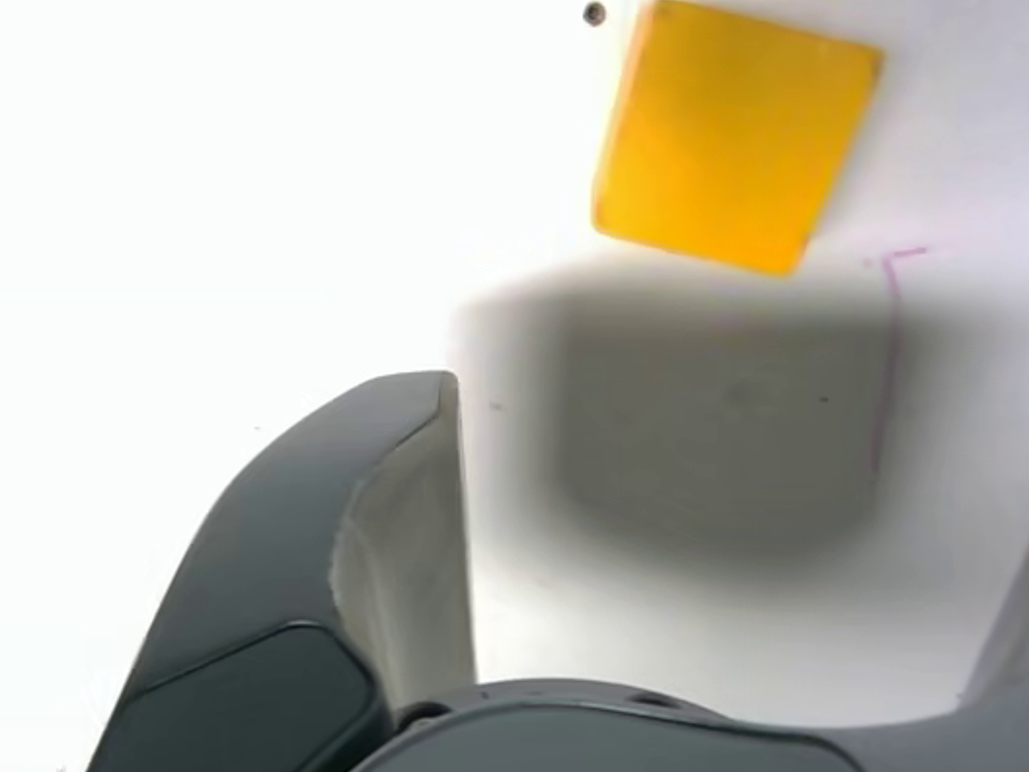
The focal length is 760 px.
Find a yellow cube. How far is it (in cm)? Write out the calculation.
Position in the image: (735, 133)
Opposite edges: (612, 109), (843, 167)
Size in the image = √((843 − 612)² + (167 − 109)²) = 238 px
True size ≈ 4.2 cm
Distance from the camera = focal length × true size / size in the image = 760 × 4.2 / 238 = 13.4 cm
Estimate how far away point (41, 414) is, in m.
0.236
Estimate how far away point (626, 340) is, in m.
0.196
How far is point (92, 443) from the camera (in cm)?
23.9
